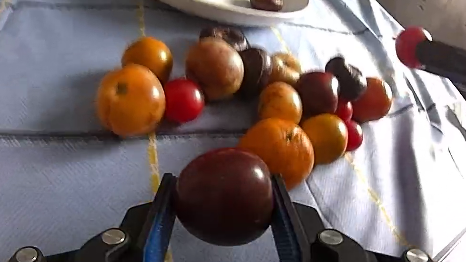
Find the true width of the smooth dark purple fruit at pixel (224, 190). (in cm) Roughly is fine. 3 centimetres
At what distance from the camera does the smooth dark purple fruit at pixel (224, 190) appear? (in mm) 92 millimetres
